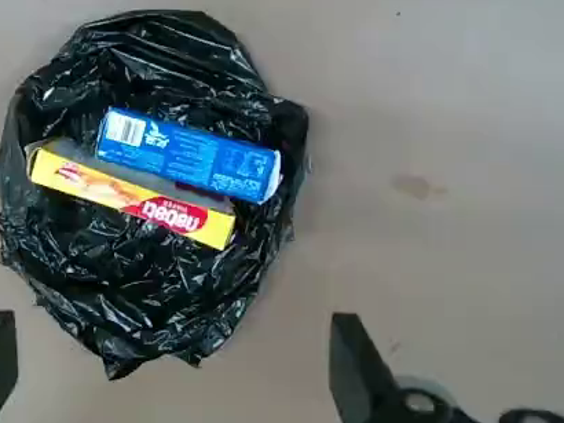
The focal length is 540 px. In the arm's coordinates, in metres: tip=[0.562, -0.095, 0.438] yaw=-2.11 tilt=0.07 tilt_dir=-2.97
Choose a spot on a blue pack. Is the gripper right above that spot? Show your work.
Blue pack: at (237, 168)
Spot straight below the gripper: (184, 129)
Offset right in the picture: about 0.053 m
Offset up in the picture: about -0.040 m
Picture right, in the arm's axes = (cos(yaw), sin(yaw)) = (cos(-2.11), sin(-2.11)) = (-0.513, -0.858)
Picture up, in the arm's axes = (-sin(yaw), cos(yaw)) = (0.858, -0.513)
Move = offset right * picture right + offset up * picture up = 0.053 * (-0.513, -0.858) + (-0.040) * (0.858, -0.513) = (-0.062, -0.025) m
Goal = tip + move = (0.562, -0.095) + (-0.062, -0.025) = (0.500, -0.120) m
Length of the move = sqrt((-0.062)^2 + (-0.025)^2) = 0.067 m
Lined up (within 0.02 m)? 0.067 >= 0.02, so no
